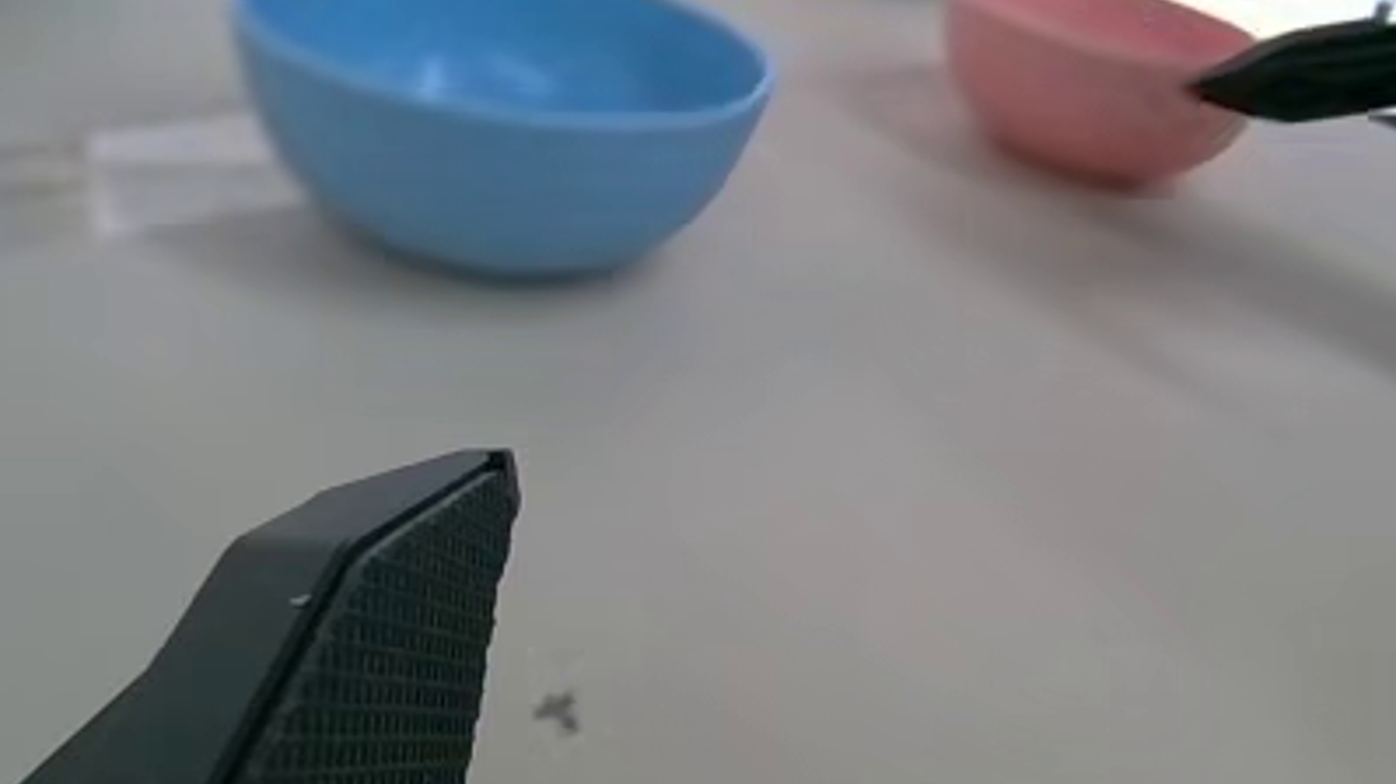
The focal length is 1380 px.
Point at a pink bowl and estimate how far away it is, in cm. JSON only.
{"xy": [1079, 68], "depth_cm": 46.7}
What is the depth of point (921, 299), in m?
0.39
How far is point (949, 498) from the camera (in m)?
0.30
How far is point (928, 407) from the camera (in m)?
0.33
